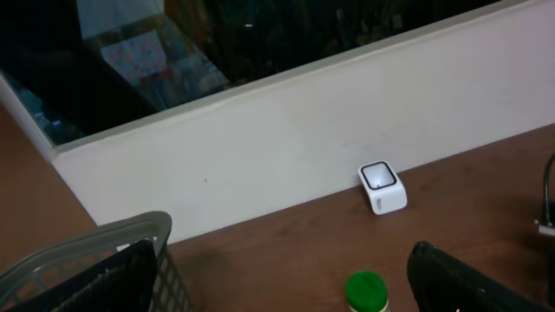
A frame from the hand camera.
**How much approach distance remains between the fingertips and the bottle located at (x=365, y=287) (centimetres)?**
24.4 centimetres.

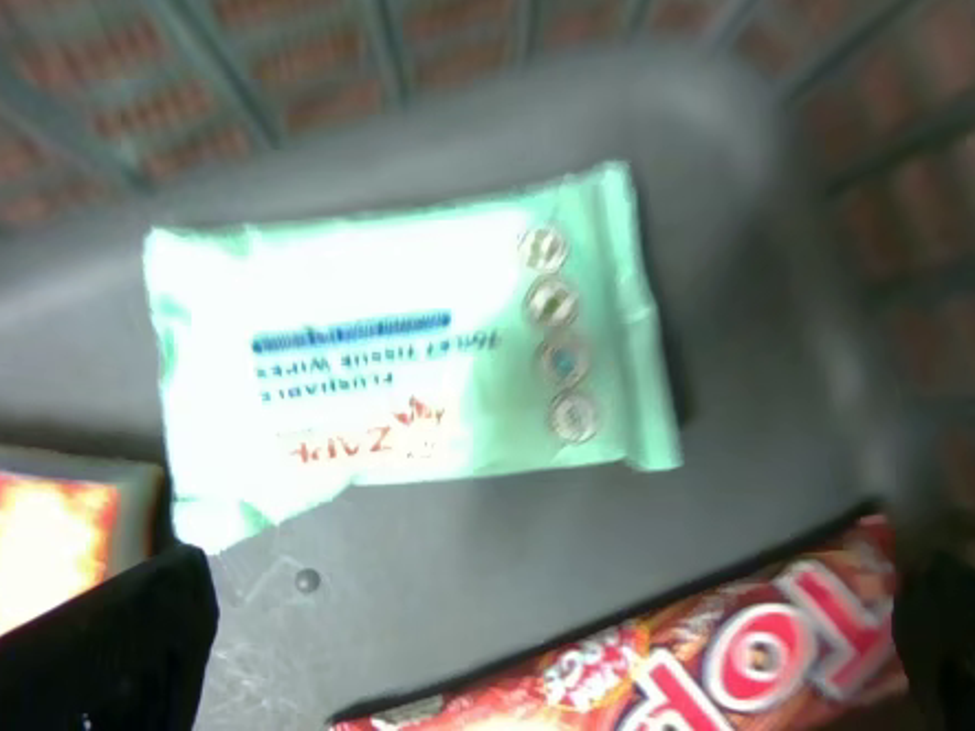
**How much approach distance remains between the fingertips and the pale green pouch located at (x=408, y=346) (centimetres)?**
9.2 centimetres.

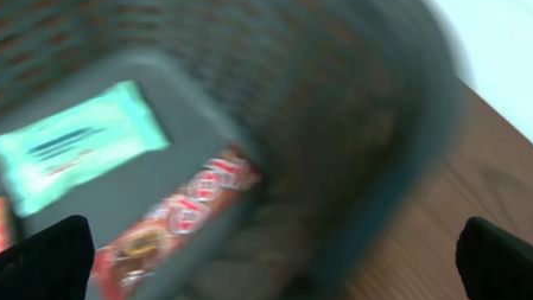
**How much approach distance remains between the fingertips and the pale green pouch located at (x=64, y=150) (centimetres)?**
22.0 centimetres.

